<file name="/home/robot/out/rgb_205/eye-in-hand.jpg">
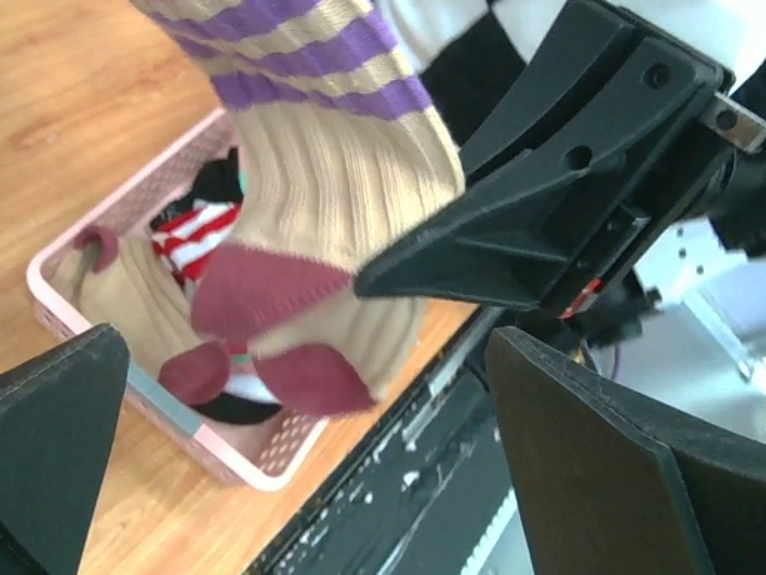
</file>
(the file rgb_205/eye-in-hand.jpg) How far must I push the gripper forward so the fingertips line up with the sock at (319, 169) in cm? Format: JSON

{"estimate_cm": 6.7}

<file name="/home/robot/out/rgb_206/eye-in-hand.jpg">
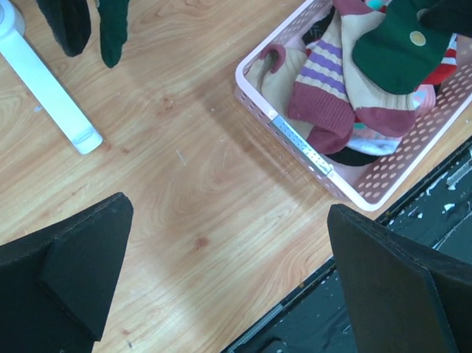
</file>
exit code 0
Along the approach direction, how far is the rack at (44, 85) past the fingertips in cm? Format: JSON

{"estimate_cm": 22.9}

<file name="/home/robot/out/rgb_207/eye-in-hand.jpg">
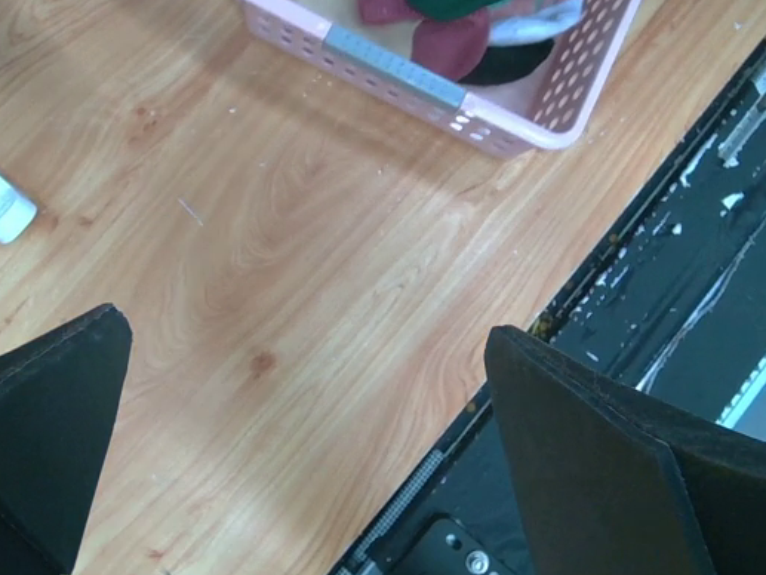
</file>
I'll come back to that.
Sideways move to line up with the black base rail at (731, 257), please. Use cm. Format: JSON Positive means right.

{"right_cm": 28.5}

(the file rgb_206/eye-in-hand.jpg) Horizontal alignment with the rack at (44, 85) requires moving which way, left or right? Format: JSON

{"estimate": "left"}

